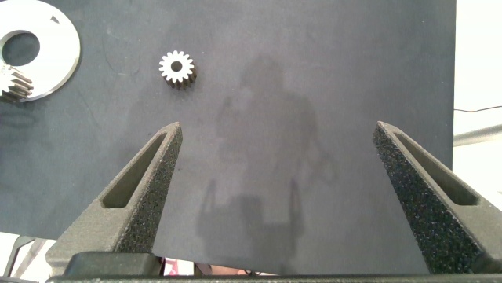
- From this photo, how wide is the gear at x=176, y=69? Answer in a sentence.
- Measured across, the gear at x=176, y=69 comes to 39 mm.
